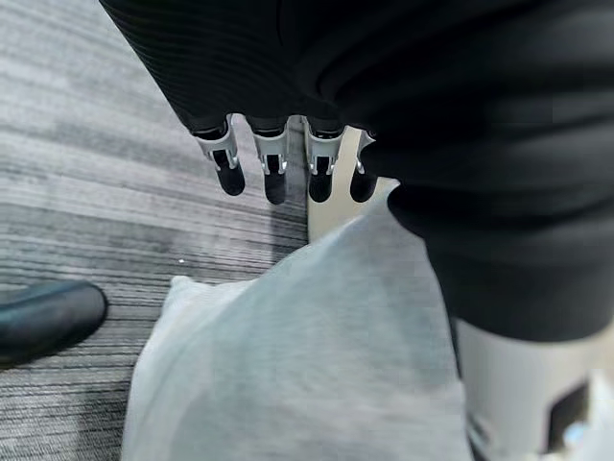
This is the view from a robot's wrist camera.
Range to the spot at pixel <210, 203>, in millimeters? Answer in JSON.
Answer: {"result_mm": 437}
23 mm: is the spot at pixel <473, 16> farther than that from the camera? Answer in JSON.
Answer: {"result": true}
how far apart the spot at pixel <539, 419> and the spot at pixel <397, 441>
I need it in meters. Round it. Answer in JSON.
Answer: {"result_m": 0.03}
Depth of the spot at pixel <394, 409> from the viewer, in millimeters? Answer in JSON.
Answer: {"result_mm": 71}
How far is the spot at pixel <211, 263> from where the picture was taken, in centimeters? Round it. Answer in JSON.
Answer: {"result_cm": 41}
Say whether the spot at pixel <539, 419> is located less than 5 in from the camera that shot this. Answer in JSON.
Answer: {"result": true}
